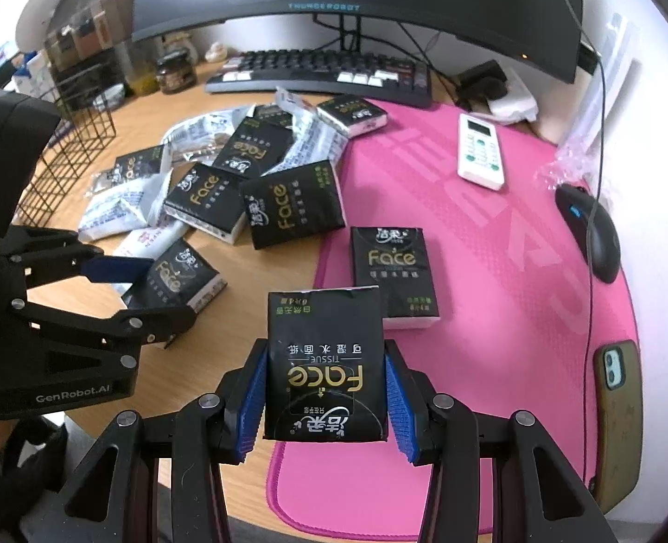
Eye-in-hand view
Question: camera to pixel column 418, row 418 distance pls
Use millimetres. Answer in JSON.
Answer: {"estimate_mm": 70}

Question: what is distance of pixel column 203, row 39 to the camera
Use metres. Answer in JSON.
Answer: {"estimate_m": 0.383}

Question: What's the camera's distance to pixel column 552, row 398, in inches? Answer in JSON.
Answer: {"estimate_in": 5.6}

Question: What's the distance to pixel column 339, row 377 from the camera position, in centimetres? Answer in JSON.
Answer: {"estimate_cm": 10.2}

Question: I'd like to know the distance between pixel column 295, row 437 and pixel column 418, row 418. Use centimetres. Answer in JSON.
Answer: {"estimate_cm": 4.8}

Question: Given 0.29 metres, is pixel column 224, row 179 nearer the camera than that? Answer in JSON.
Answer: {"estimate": true}

